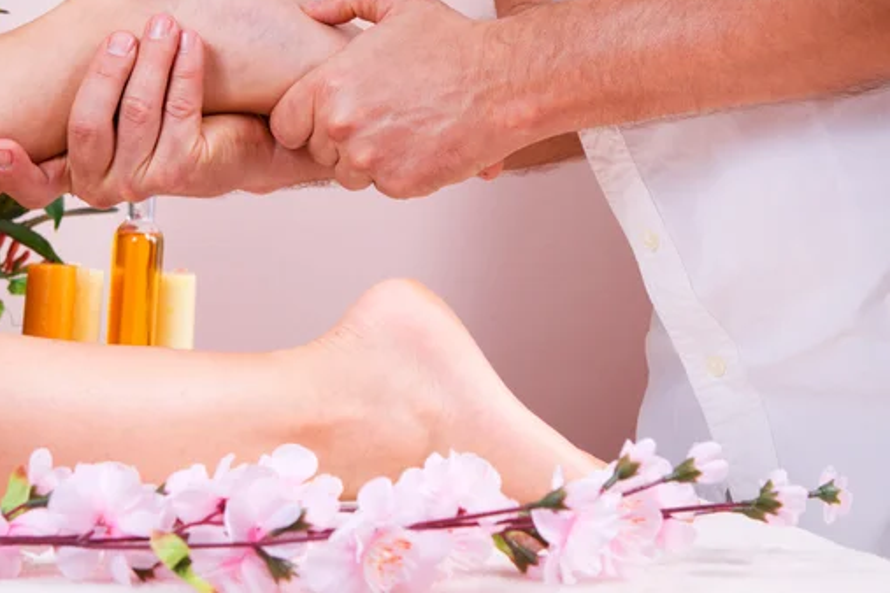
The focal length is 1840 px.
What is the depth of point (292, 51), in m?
1.231
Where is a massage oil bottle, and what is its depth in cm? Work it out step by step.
Position in the image: (136, 278)
Edge pixels: (129, 344), (143, 202)
Size in pixels = sqrt((143 - 129)^2 + (344 - 202)^2) = 143 px
Real size ≈ 11.3 cm
Depth = focal length * real size / size in pixels = 1840 * 11.3 / 143 = 145.4 cm
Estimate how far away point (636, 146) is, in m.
1.145
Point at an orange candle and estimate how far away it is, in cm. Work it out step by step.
Position in the image: (50, 300)
Edge pixels: (46, 335), (53, 265)
Size in pixels = sqrt((53 - 46)^2 + (335 - 265)^2) = 70 px
Real size ≈ 5.5 cm
Depth = focal length * real size / size in pixels = 1840 * 5.5 / 70 = 144.6 cm
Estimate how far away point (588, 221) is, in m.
1.832
